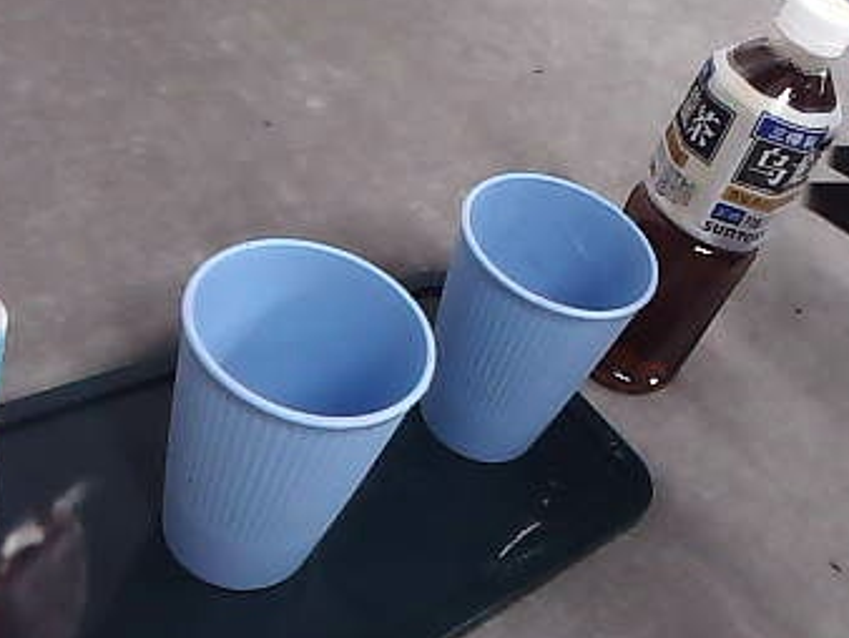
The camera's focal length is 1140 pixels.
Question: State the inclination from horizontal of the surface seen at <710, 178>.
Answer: 84°

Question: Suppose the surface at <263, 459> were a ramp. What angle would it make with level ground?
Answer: 86°

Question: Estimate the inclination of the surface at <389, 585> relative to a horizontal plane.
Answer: 0°

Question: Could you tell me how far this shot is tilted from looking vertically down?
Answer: 49°

